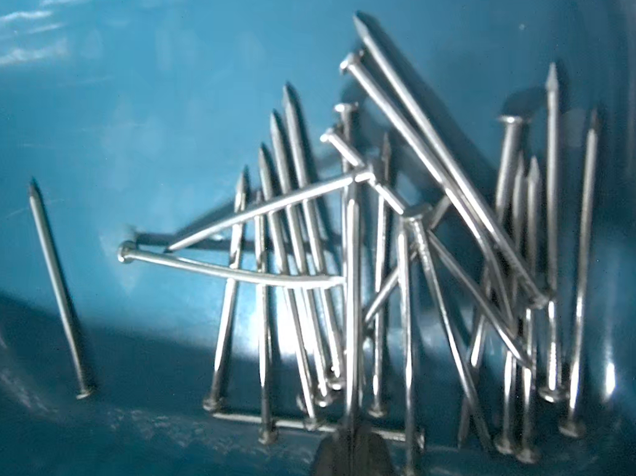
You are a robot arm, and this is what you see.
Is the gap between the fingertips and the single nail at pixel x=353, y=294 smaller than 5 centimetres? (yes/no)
yes
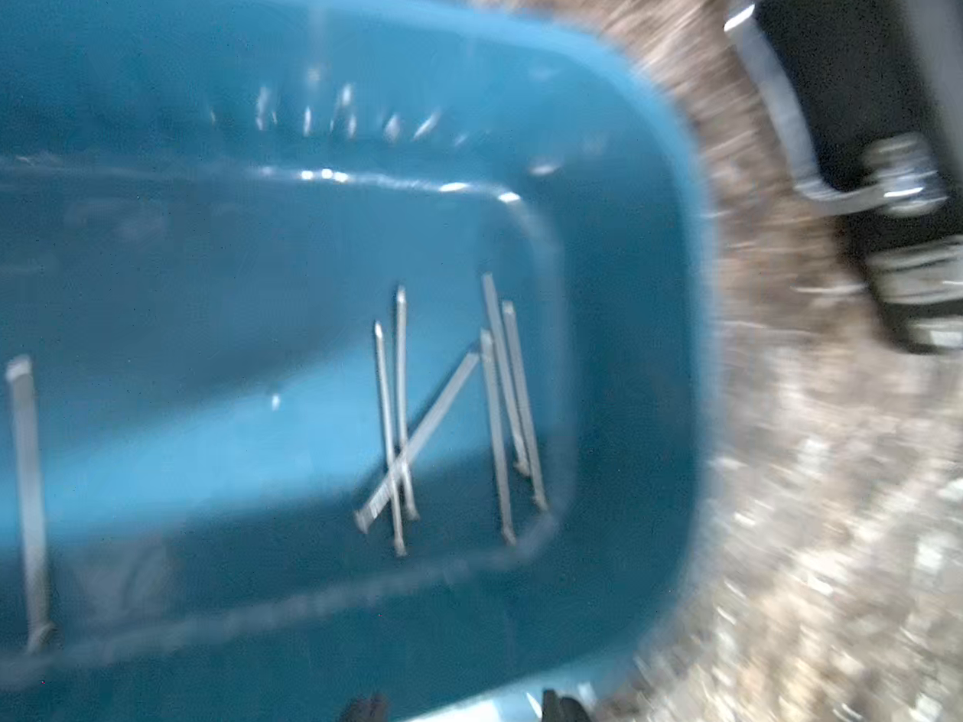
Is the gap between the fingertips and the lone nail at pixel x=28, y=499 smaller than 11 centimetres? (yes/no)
no
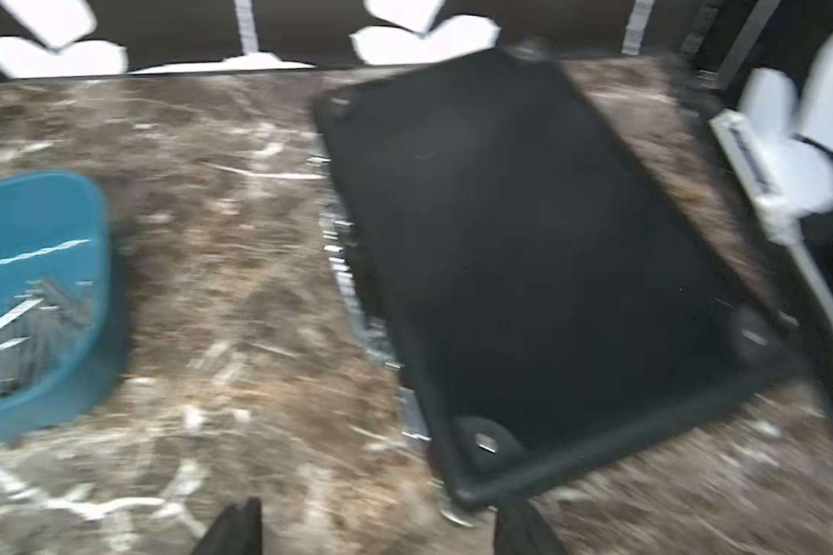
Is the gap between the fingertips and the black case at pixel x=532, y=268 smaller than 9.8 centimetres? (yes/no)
no
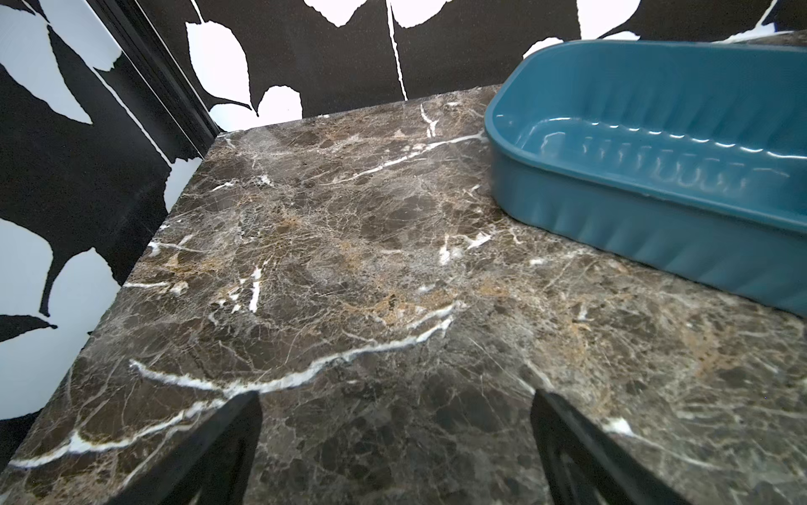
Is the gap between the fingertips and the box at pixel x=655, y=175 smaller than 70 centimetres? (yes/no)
yes
